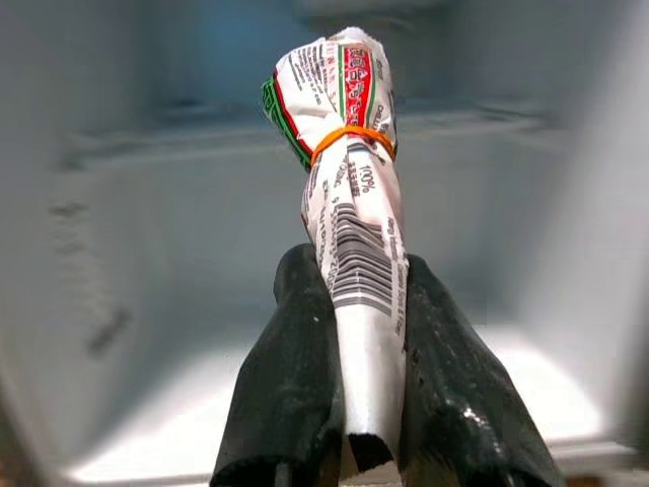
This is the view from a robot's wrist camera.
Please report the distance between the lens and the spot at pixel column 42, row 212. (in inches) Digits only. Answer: 9.7
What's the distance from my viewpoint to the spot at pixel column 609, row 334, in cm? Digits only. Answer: 24.6
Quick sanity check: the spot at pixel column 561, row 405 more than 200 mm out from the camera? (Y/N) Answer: Y.
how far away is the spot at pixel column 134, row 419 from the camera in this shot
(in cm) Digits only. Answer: 29.8
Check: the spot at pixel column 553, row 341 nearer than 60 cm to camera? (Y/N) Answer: Y.
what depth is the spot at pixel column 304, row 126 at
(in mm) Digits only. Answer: 116
